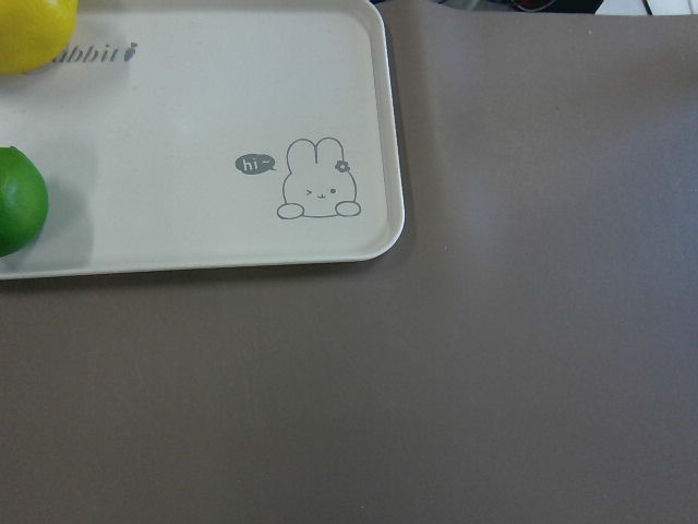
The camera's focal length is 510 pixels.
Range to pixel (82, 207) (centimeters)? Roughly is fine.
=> 35 centimeters
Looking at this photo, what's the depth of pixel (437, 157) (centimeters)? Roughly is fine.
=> 38 centimeters
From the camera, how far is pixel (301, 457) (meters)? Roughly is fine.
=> 0.32 meters
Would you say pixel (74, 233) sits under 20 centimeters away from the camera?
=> Nope
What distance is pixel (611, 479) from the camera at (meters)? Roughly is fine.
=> 0.33 meters
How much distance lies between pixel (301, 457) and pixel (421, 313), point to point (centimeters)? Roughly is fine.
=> 12 centimeters
